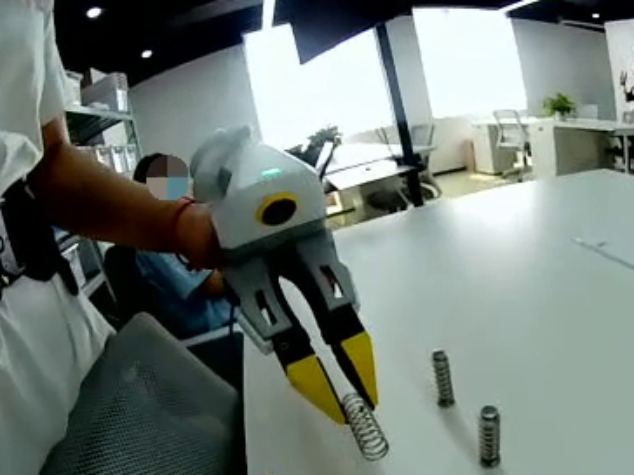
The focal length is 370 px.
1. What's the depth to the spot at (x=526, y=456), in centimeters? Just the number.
21.0
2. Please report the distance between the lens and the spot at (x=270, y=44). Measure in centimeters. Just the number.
396.5
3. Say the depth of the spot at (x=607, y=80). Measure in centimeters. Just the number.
423.7
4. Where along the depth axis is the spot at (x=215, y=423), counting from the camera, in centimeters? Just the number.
34.2
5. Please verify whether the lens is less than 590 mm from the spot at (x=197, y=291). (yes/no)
no
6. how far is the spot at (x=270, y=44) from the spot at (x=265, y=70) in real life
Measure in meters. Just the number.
0.337
